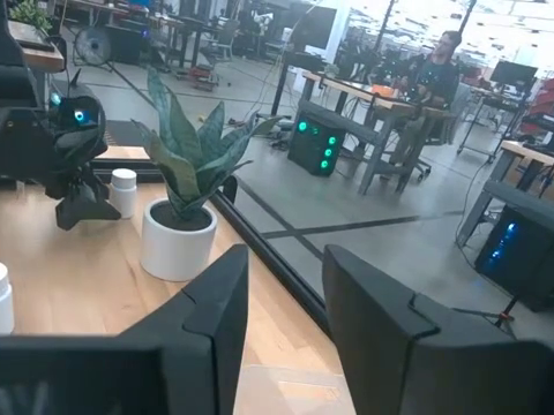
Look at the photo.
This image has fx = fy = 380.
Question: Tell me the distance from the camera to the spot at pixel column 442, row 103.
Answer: 3.67m

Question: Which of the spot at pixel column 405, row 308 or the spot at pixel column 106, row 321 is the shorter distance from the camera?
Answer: the spot at pixel column 405, row 308

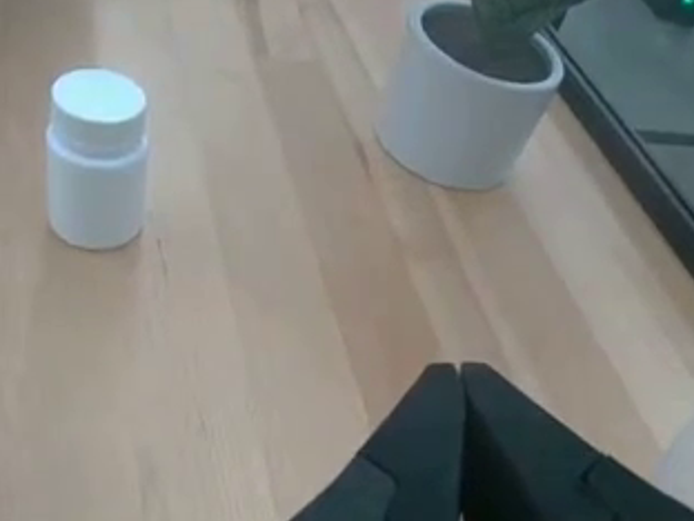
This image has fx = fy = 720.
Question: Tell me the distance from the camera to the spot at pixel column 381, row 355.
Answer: 0.33m

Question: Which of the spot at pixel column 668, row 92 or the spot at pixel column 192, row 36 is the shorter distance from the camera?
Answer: the spot at pixel column 192, row 36

